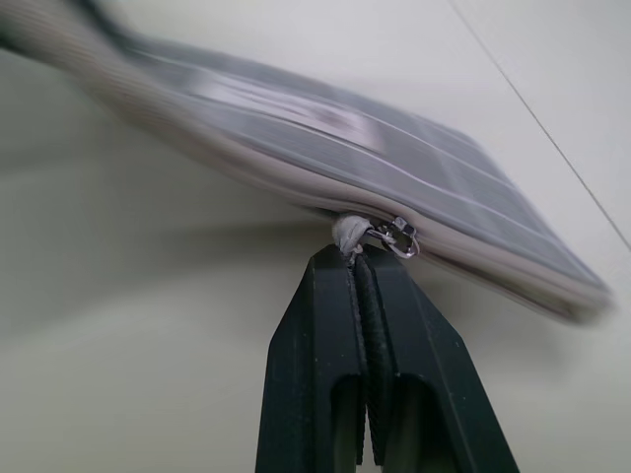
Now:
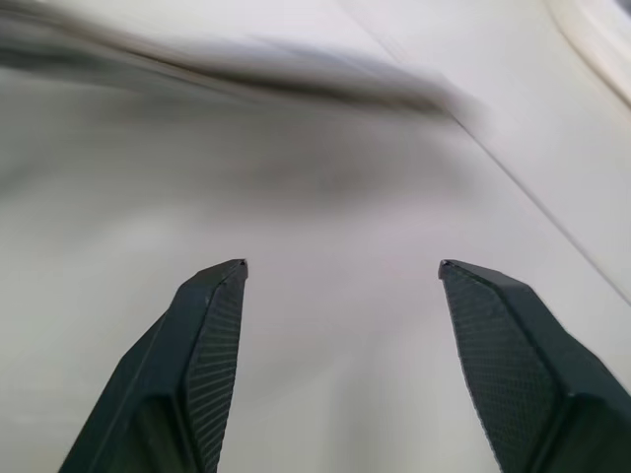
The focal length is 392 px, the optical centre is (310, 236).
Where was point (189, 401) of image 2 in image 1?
on the gripper
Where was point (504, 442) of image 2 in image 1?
on the gripper
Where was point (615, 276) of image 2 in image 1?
out of view
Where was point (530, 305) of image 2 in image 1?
on the gripper
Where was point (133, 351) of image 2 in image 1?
on the gripper
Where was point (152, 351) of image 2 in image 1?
on the gripper
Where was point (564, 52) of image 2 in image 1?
out of view
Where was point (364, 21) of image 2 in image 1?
[532, 118]
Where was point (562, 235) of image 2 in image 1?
out of view
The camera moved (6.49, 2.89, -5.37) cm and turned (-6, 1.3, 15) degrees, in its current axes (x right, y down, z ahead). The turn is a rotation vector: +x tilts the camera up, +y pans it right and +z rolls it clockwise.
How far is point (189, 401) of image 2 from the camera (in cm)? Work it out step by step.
Same point in image 1: it moves with the camera, so can't triangulate
Estimated depth ~ 6.0 cm
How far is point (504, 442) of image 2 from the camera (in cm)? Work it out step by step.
Same point in image 1: it moves with the camera, so can't triangulate
Estimated depth ~ 7.0 cm
